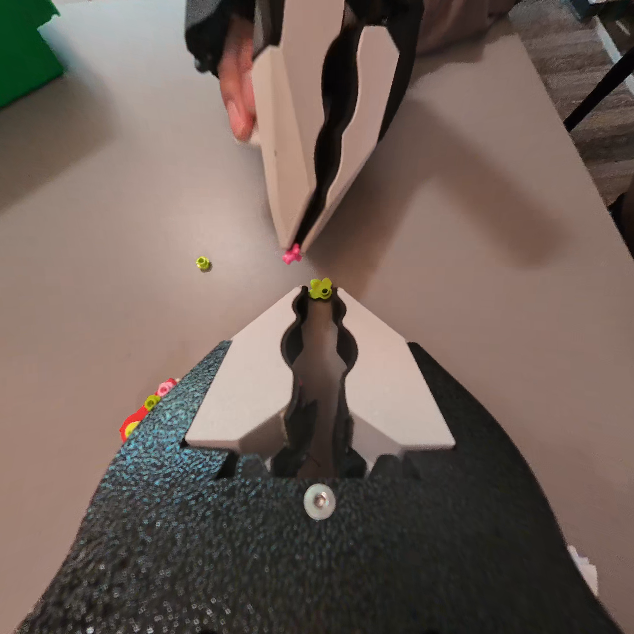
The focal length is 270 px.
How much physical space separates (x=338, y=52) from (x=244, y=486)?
160 mm

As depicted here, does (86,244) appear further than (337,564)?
Yes

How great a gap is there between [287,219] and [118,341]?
4.61 inches

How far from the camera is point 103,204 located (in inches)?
6.61

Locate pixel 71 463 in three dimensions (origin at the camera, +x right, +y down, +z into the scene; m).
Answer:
(-0.121, 0.072, 0.131)

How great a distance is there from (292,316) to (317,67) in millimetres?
91

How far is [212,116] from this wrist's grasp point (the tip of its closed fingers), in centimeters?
14.9

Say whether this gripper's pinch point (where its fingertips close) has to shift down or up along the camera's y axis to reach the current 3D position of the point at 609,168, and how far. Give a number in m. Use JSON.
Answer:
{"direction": "up", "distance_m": 0.622}

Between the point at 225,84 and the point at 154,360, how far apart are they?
5.37 inches

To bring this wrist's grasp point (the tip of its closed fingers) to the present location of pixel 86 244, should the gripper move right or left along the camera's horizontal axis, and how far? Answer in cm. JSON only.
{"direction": "left", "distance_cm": 14.0}

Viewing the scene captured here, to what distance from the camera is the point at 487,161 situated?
0.591 feet

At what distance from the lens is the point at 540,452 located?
13.6cm

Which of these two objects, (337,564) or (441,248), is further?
(441,248)

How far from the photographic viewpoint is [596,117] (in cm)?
122.2

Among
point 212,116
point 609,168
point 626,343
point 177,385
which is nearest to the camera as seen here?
point 177,385

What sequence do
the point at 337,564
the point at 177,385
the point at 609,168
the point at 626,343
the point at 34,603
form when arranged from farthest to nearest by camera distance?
the point at 609,168 → the point at 626,343 → the point at 34,603 → the point at 177,385 → the point at 337,564

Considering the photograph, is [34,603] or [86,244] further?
[86,244]

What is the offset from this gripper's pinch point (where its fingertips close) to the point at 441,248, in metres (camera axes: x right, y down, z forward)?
(0.077, -0.027, 0.012)

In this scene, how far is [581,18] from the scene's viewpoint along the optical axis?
1.35 m

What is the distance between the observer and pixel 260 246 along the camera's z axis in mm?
163

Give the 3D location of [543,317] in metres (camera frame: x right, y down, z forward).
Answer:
(0.130, 0.000, 0.154)

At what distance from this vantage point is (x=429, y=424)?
0.223ft

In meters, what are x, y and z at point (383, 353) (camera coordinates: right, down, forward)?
(0.023, 0.012, 0.091)

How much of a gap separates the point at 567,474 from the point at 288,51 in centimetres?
21.9

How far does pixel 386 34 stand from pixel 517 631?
0.598 ft

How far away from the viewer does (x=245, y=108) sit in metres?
0.12

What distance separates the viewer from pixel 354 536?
0.04 meters
